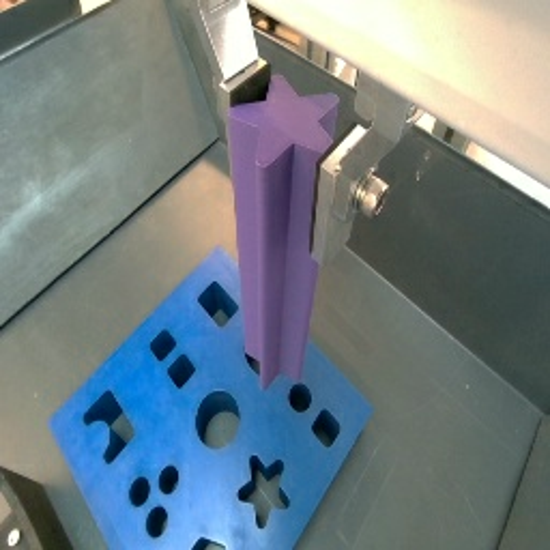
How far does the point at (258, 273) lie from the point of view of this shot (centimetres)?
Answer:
15.9 centimetres
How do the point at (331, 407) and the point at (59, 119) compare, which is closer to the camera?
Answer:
The point at (331, 407)
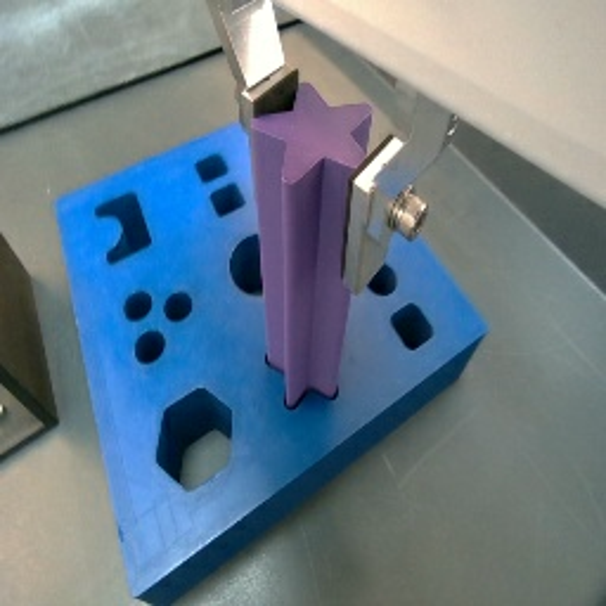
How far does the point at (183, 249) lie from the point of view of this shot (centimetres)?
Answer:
26.2 centimetres
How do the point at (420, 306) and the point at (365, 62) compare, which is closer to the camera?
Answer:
The point at (420, 306)
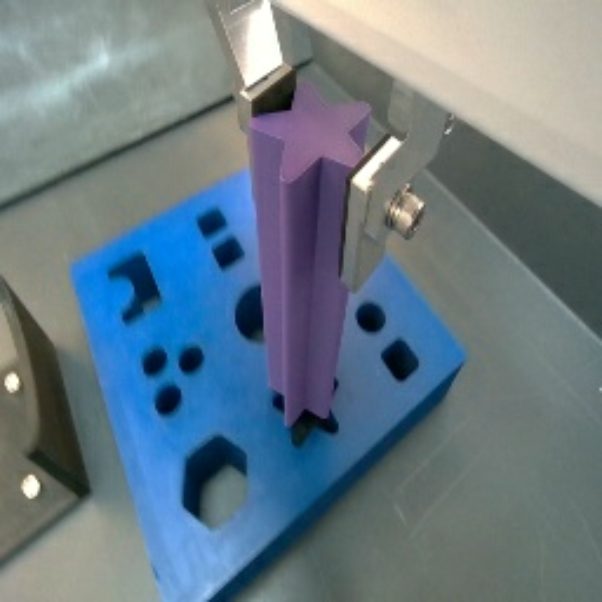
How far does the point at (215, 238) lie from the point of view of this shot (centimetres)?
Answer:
31.9 centimetres
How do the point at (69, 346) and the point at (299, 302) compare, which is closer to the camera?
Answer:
The point at (299, 302)
